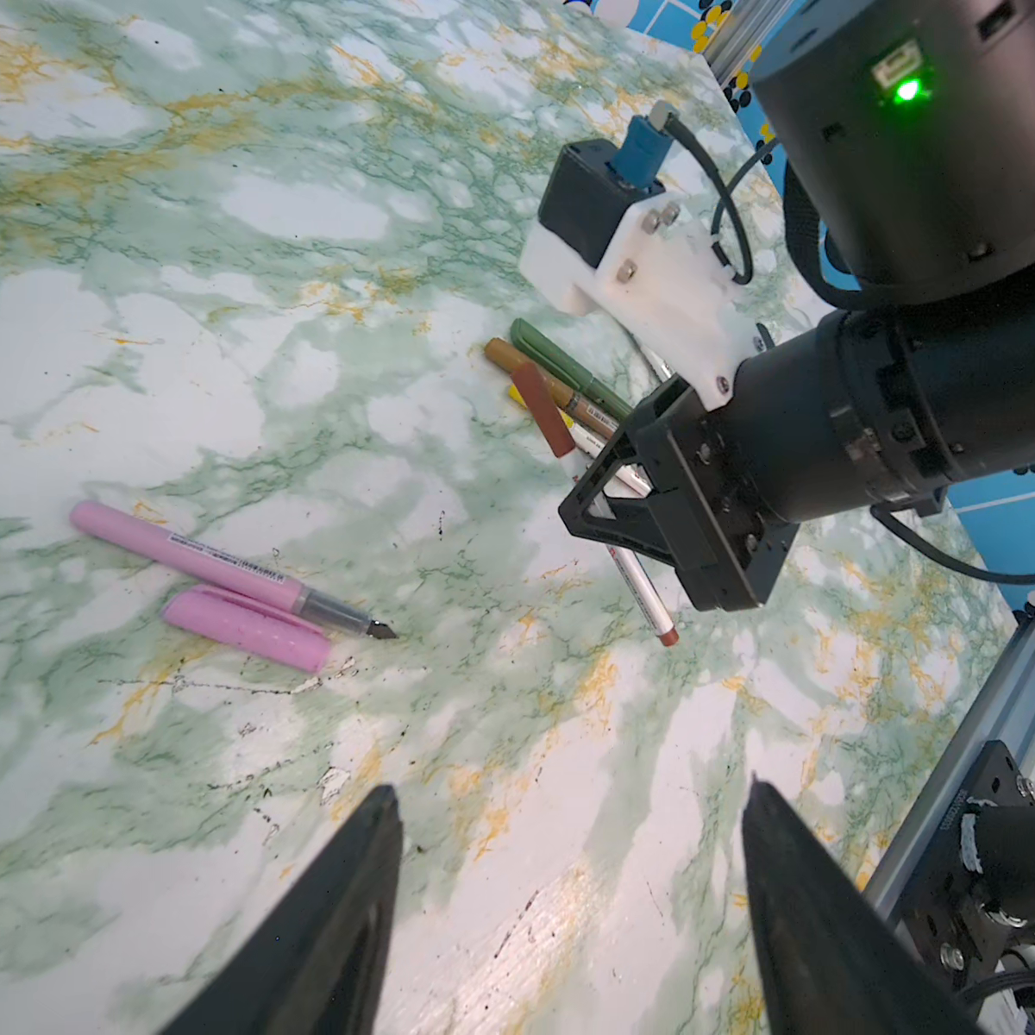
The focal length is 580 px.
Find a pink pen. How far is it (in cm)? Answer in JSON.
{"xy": [140, 536], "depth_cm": 21.1}
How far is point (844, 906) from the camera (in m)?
0.068
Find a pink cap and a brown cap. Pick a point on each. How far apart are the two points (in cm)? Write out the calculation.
Pink cap: pixel (215, 612), depth: about 21.3 cm
Brown cap: pixel (530, 400), depth: about 30.3 cm
Difference in the image plane: about 13.9 cm
Depth difference = 30.3 - 21.3 = 9.0 cm
Straight-line distance = sqrt(difference in the image plane^2 + depth difference^2) = sqrt(13.9^2 + 9.0^2) = 16.6 cm
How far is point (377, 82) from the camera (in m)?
0.379
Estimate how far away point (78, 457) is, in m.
0.217
